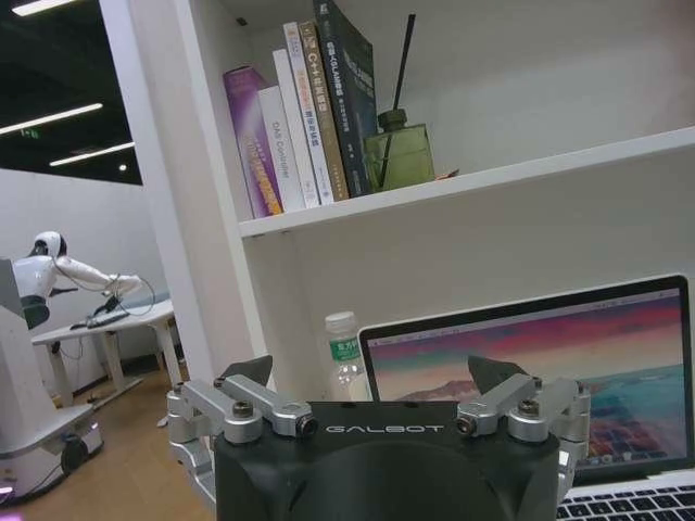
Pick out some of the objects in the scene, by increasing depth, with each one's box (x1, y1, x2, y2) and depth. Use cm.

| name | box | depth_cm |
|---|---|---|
| silver laptop | [359, 276, 695, 521] | 39.1 |
| clear plastic bottle | [325, 312, 368, 401] | 54.4 |
| book | [283, 23, 334, 204] | 54.6 |
| book | [299, 21, 350, 201] | 54.7 |
| book | [273, 49, 320, 208] | 55.2 |
| book | [258, 87, 305, 212] | 56.5 |
| book | [224, 66, 282, 218] | 56.7 |
| book | [314, 0, 377, 196] | 57.6 |
| green glass bottle | [365, 109, 434, 192] | 60.4 |
| white humanoid robot | [0, 231, 141, 506] | 229.2 |
| white table | [31, 300, 181, 408] | 298.9 |

